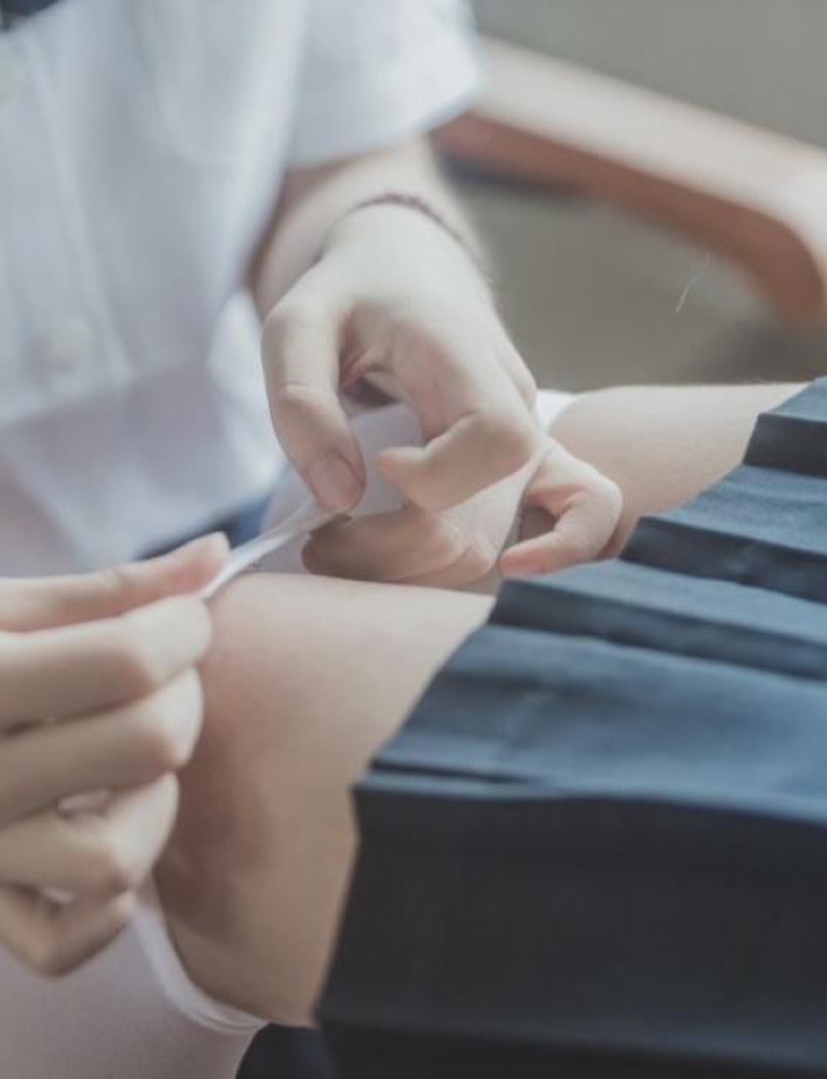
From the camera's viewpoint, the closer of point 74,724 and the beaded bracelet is point 74,724.
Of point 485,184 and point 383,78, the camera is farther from point 485,184.
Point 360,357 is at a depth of 87.3 centimetres.
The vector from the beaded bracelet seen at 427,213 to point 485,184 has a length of 30.2 centimetres.
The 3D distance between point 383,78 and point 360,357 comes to 26.7 centimetres.
